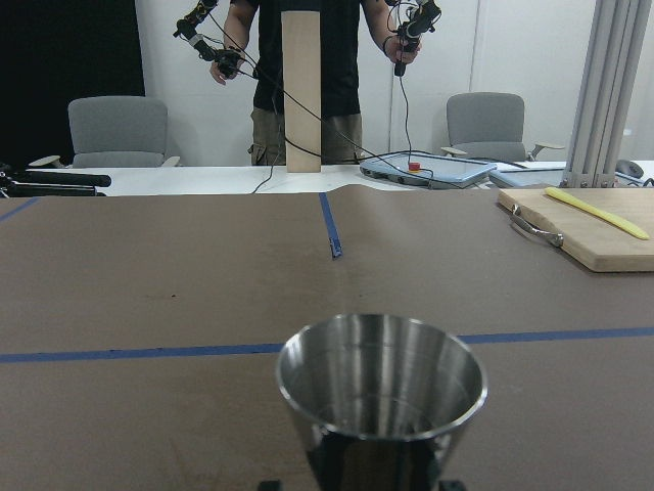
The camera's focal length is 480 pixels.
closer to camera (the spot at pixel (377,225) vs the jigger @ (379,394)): The jigger @ (379,394)
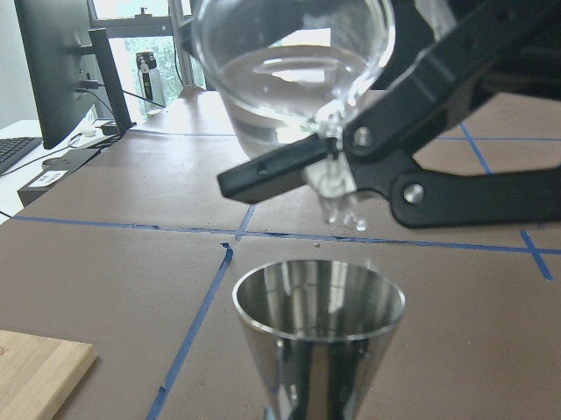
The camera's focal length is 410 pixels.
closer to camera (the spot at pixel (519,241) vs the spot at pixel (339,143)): The spot at pixel (339,143)
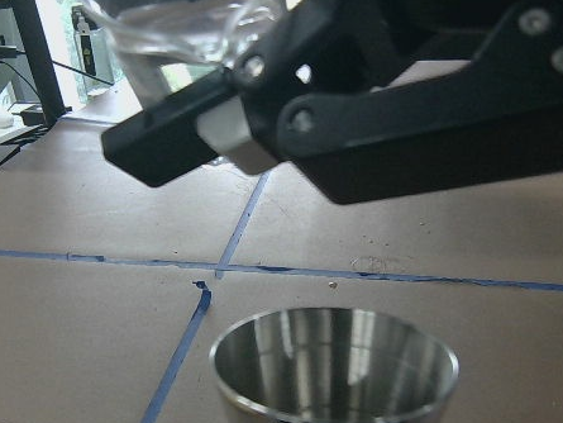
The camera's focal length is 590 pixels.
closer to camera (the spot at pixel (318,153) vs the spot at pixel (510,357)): The spot at pixel (318,153)
